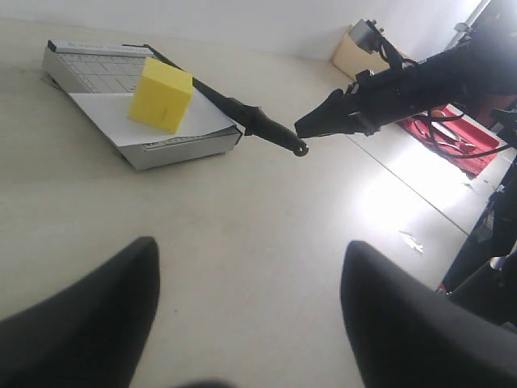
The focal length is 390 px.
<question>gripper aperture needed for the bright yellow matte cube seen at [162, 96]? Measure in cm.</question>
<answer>6.0 cm</answer>
